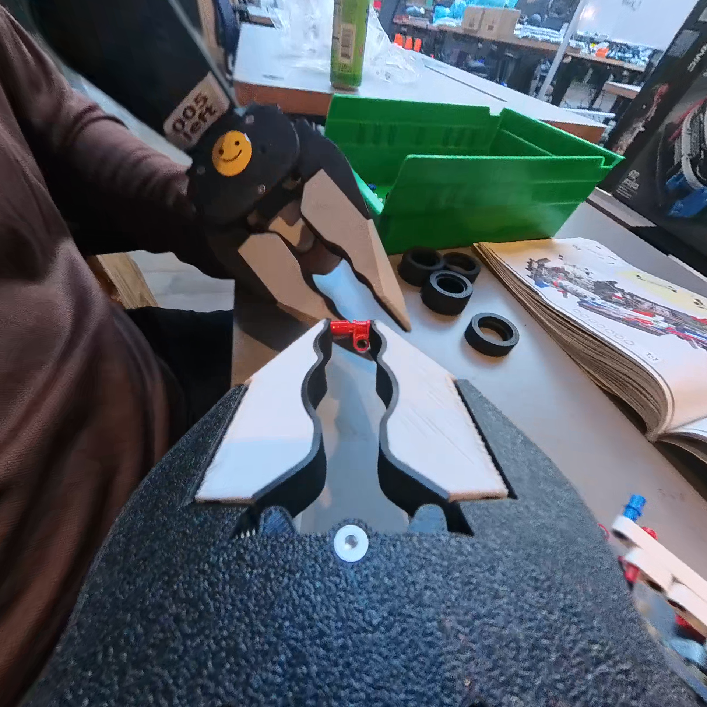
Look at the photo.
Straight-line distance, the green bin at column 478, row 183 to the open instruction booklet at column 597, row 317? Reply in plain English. Around 6.7 inches, point to point.
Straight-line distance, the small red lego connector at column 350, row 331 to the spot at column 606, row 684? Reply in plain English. Around 4.7 inches, point to point.
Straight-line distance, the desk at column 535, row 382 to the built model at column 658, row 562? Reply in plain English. Around 5.4 inches, point to point.
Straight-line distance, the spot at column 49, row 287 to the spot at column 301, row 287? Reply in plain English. Around 6.1 inches, point to point.
